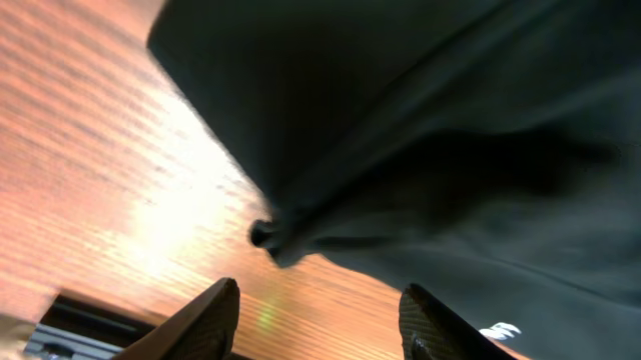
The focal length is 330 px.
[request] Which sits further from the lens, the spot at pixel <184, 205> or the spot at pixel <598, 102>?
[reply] spot at pixel <184, 205>
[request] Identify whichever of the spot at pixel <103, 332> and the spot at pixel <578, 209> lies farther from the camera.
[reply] spot at pixel <103, 332>
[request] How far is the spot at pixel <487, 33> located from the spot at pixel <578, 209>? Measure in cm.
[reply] 8.3
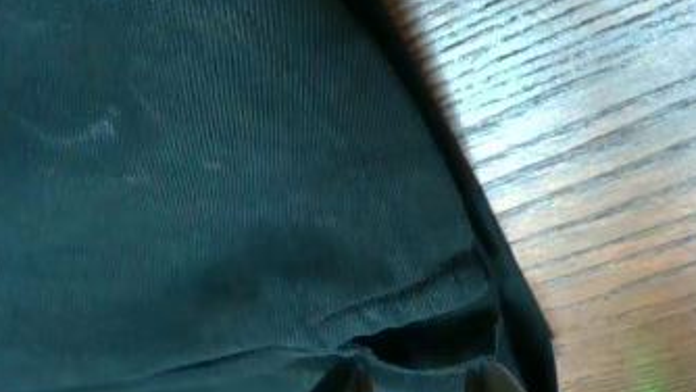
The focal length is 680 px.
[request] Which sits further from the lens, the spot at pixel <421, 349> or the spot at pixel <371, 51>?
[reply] spot at pixel <421, 349>
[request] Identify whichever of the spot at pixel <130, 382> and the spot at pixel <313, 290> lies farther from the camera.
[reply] spot at pixel <130, 382>
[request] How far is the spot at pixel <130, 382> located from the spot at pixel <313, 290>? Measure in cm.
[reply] 7.4
